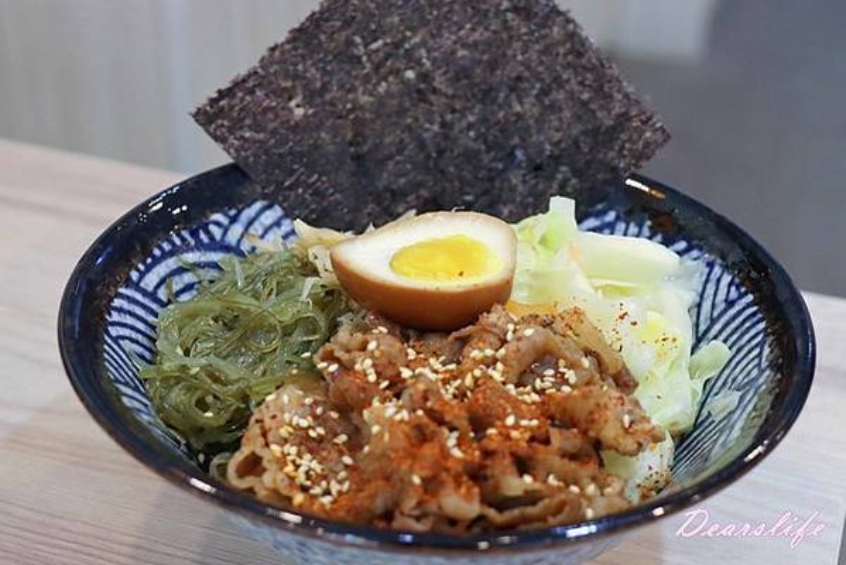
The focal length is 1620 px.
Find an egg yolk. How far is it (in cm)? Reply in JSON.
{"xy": [445, 260], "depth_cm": 48.3}
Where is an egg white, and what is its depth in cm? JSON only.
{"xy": [425, 229], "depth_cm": 50.1}
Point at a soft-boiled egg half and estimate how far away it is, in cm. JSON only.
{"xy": [430, 269], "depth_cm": 47.9}
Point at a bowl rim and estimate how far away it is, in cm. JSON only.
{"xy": [442, 541], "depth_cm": 37.8}
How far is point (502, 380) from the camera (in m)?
0.429
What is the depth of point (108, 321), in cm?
45.8
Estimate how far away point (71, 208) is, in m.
0.631
